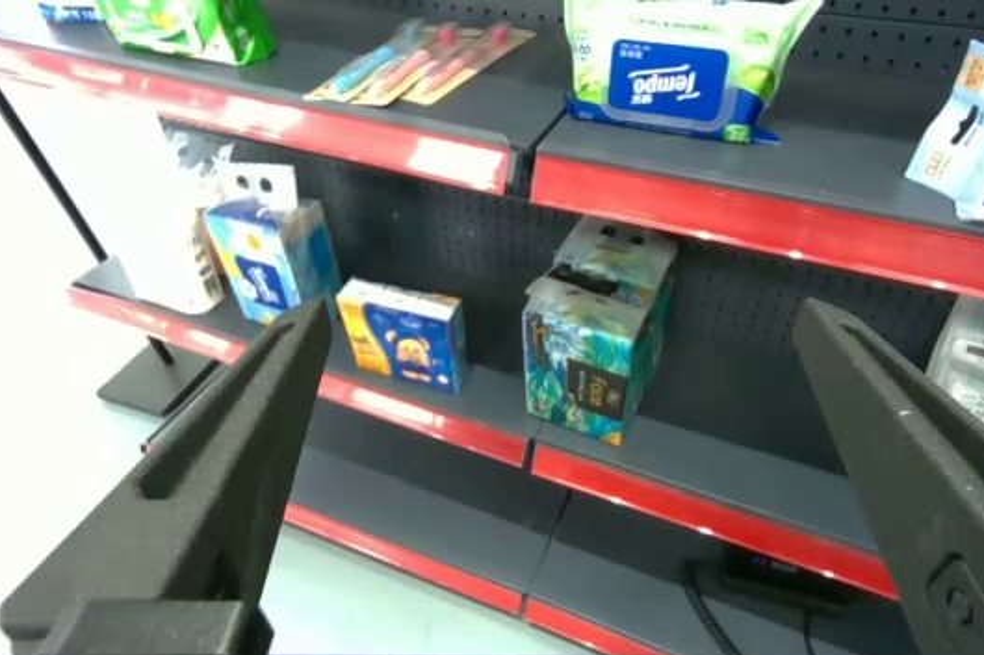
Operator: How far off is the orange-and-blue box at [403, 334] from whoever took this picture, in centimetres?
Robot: 75.4 cm
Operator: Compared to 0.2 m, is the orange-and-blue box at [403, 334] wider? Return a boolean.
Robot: false
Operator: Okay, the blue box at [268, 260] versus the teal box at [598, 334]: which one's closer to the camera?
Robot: the teal box
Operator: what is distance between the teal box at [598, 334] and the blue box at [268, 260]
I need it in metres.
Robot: 0.444 m
